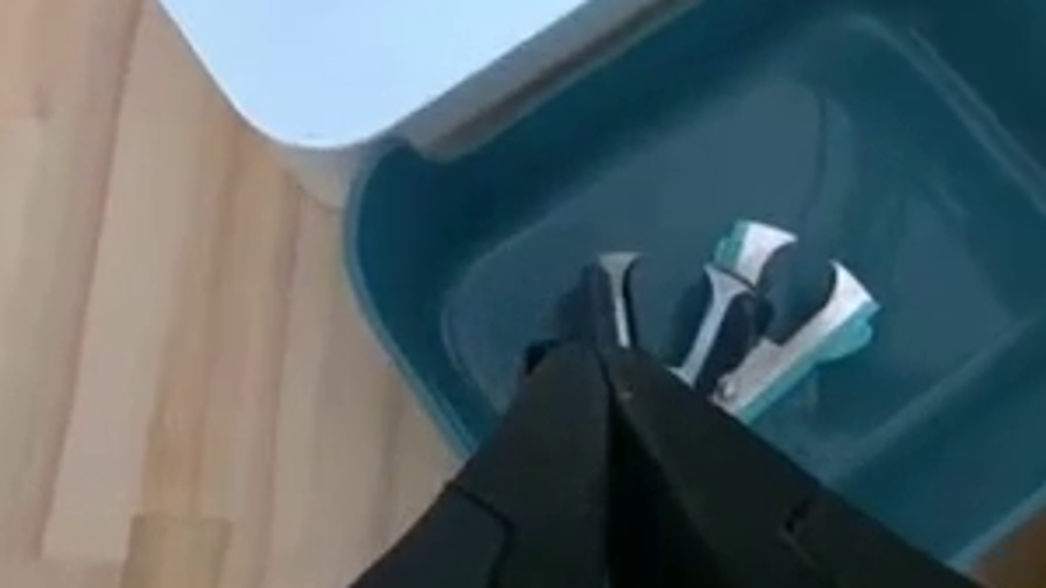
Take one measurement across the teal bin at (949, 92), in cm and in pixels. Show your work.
Actual size ≈ 15.2 cm
Edge pixels: (690, 3), (1029, 517)
Size in pixels = sqrt((1029 - 690)^2 + (517 - 3)^2) = 616 px
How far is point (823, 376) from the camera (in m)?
0.317
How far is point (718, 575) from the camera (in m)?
0.066
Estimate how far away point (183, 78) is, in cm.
34.6
